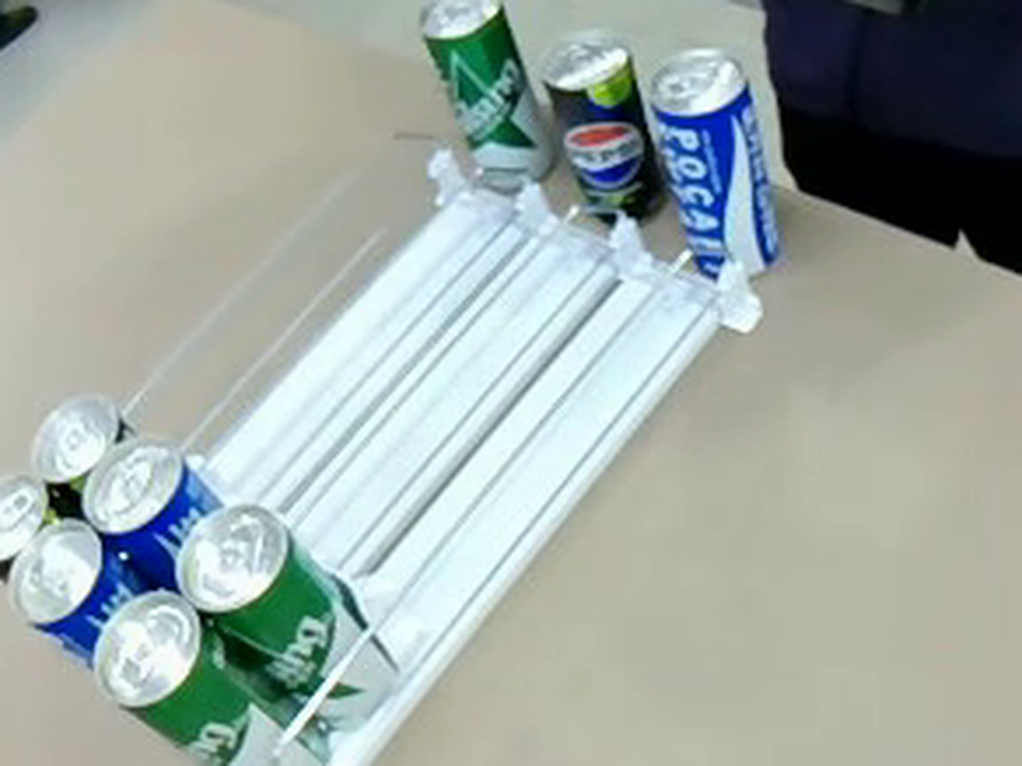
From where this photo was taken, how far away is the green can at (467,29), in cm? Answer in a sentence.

The green can at (467,29) appears at a camera distance of 70.0cm.

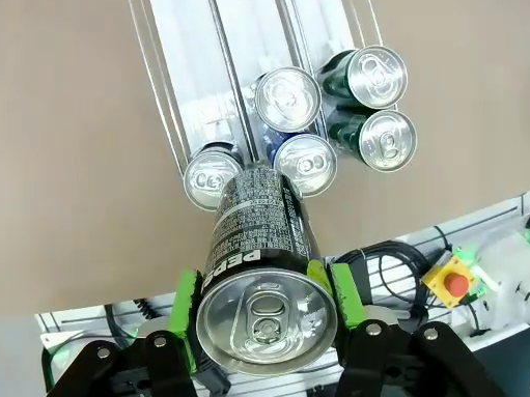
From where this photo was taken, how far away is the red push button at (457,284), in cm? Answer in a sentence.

The red push button at (457,284) appears at a camera distance of 52.5cm.

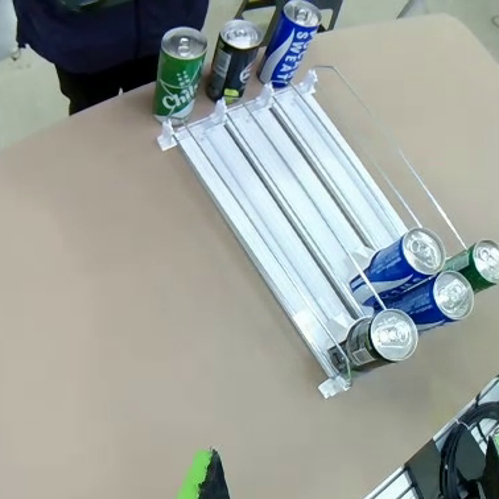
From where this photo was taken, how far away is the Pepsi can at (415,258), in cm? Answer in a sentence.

The Pepsi can at (415,258) appears at a camera distance of 47.1cm.

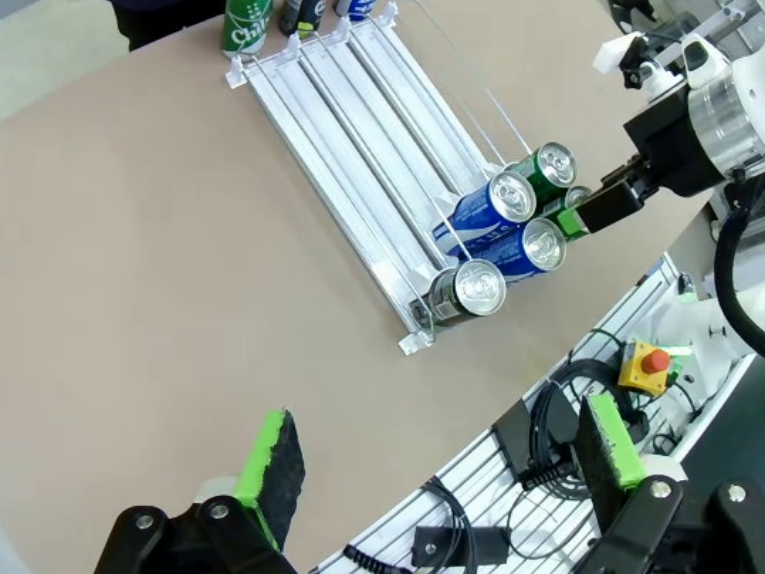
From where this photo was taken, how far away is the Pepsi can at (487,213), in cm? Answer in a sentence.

The Pepsi can at (487,213) appears at a camera distance of 48.3cm.

